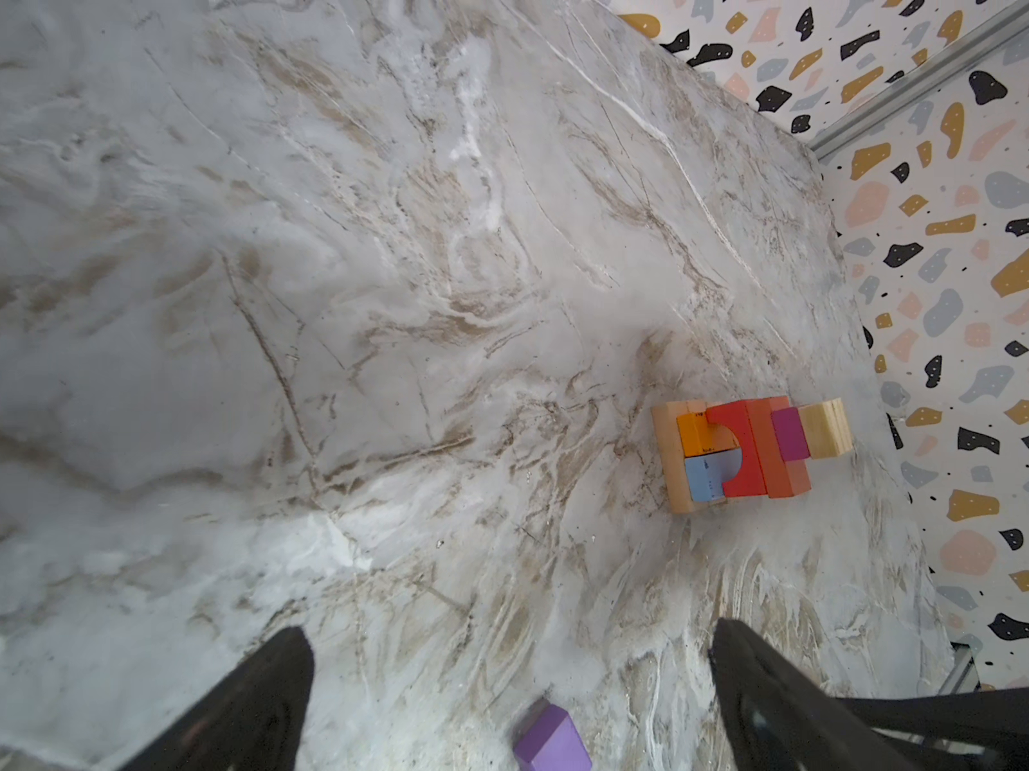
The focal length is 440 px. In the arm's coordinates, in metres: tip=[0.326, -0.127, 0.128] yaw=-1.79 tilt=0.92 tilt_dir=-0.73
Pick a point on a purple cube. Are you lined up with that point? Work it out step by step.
Purple cube: pixel (545, 737)
Spot straight below the gripper: (360, 601)
Offset right in the picture ~ 0.092 m
Offset up in the picture ~ -0.063 m
Picture right, in the arm's axes = (cos(yaw), sin(yaw)) = (cos(-1.79), sin(-1.79)) = (-0.217, -0.976)
Picture up, in the arm's axes = (-sin(yaw), cos(yaw)) = (0.976, -0.217)
Move = offset right * picture right + offset up * picture up = 0.092 * (-0.217, -0.976) + (-0.063) * (0.976, -0.217) = (-0.081, -0.076) m
New position = tip + move = (0.326, -0.127) + (-0.081, -0.076) = (0.245, -0.203) m
Length of the move = sqrt((-0.081)**2 + (-0.076)**2) = 0.111 m
Lined up (within 0.02 m)? 0.111 >= 0.02, so no
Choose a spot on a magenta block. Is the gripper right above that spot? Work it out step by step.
Magenta block: pixel (793, 448)
Spot straight below the gripper: (360, 601)
Offset right in the picture ~ 0.230 m
Offset up in the picture ~ 0.074 m
Picture right, in the arm's axes = (cos(yaw), sin(yaw)) = (cos(-1.79), sin(-1.79)) = (-0.217, -0.976)
Picture up, in the arm's axes = (-sin(yaw), cos(yaw)) = (0.976, -0.217)
Move = offset right * picture right + offset up * picture up = 0.230 * (-0.217, -0.976) + 0.074 * (0.976, -0.217) = (0.022, -0.241) m
New position = tip + move = (0.326, -0.127) + (0.022, -0.241) = (0.348, -0.368) m
Length of the move = sqrt(0.022**2 + (-0.241)**2) = 0.242 m
Lined up (within 0.02 m)? 0.242 >= 0.02, so no
